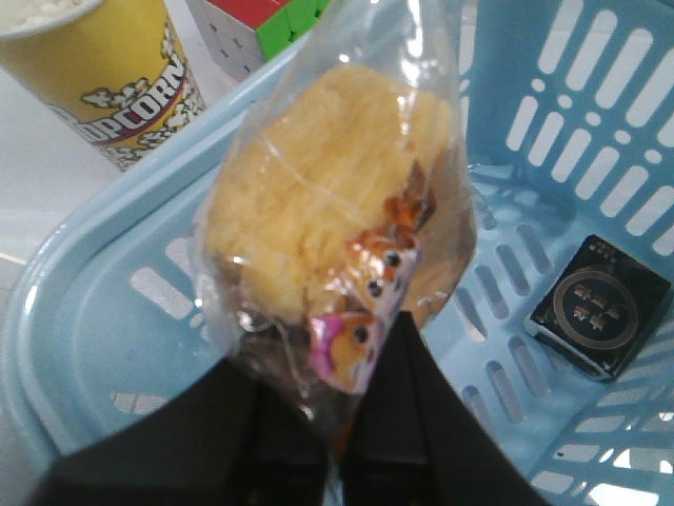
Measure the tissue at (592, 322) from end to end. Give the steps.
Real span ≈ 7.4 cm
Edges: (567, 358), (637, 261)
Span in the image = √((637 − 567)² + (358 − 261)²) = 120 px
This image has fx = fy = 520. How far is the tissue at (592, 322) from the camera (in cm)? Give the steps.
Depth = focal length × real span / span in the image = 520 × 7.4 / 120 = 32.1 cm
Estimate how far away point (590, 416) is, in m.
0.28
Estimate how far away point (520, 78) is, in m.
0.32
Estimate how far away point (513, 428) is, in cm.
30.8
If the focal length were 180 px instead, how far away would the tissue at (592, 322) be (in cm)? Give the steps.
Depth = focal length × real span / span in the image = 180 × 7.4 / 120 = 11.1 cm
